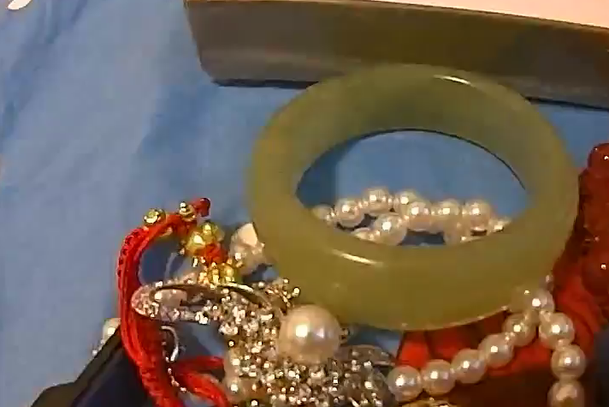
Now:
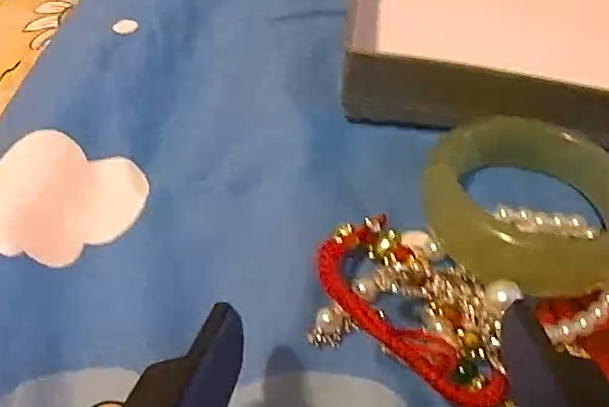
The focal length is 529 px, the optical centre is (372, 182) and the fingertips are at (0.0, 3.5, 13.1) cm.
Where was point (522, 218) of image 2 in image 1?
[390, 208]
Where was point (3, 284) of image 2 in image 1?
out of view
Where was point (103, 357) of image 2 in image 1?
out of view
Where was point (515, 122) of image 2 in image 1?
[408, 72]
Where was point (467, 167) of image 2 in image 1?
[338, 136]
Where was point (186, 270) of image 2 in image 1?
[6, 270]
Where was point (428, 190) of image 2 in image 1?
[254, 171]
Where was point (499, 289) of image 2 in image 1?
[301, 320]
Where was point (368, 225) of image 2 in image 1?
[181, 213]
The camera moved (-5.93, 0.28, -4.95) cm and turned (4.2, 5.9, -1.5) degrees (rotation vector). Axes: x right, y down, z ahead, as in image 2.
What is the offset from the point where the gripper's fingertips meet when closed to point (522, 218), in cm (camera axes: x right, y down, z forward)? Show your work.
Same point in image 1: (390, 208)
Lens distortion: small
Without the rotation = (390, 208) rotated by (-4.2, -5.9, 1.5) degrees = (334, 247)
Parallax in x = 334 - 522 = -188 px
Pixels from centre = 334 - 372 = -38 px
Depth = (focal length * move right - pixels from centre * move ahead) / parallax = (529 * (-5.93) - (-38) * (-4.95)) / (-188) = (-3136.97 - 188.1) / (-188) = -3325.07 / (-188) = 17.7 cm
Right of the camera: about 5.2 cm
Down from the camera: about 1.2 cm
Offset = (right, down, depth) - fingertips = (5.2, 1.2, 17.7) - (0.0, 3.5, 13.1) = (5.2, -2.3, 4.6) cm
Between the fingers? no
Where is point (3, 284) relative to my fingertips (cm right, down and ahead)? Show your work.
Same point in image 1: out of view, so can't triangulate
Estimated depth: about 13.9 cm
Right of the camera: about -12.0 cm
Down from the camera: about 3.3 cm
Offset = (right, down, depth) - fingertips = (-12.0, 3.3, 13.9) - (0.0, 3.5, 13.1) = (-12.0, -0.2, 0.8) cm
Between the fingers? no
